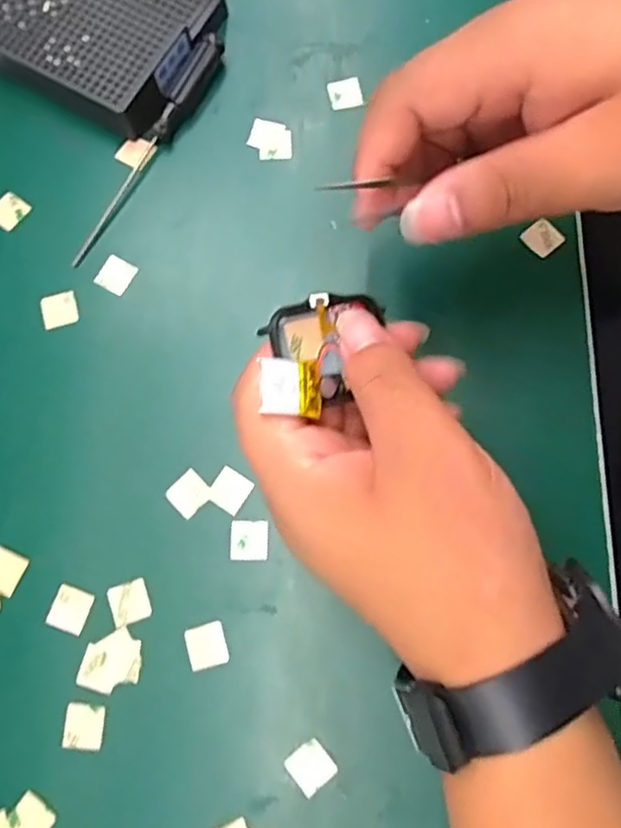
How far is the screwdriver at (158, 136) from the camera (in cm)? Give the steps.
Edge pixels: (211, 33), (79, 266)
Real span across the line of sight: about 12.9 cm
Span in pixels = sqrt((211 - 79)^2 + (266 - 33)^2) = 268 px
Focal length: about 640 px
Depth = focal length * real span / span in pixels = 640 * 12.9 / 268 = 30.8 cm
